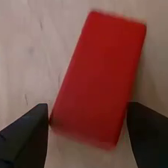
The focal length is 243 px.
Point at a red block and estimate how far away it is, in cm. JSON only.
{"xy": [97, 75], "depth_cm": 10.3}
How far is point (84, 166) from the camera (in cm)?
12.0
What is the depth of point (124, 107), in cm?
10.0
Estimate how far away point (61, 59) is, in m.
0.123
